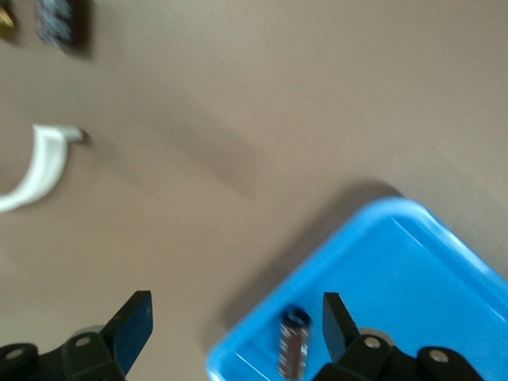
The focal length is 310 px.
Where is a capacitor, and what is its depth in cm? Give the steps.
Pixel: (295, 323)
Edge pixels: (279, 342), (307, 345)
Apparent size = √((307 - 279)² + (345 - 342)²) = 28 px
Real size ≈ 2.7 cm
Depth = focal length × real size / apparent size = 310 × 2.7 / 28 = 29.9 cm
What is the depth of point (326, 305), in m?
0.139
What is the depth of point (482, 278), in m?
0.245
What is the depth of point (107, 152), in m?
0.290
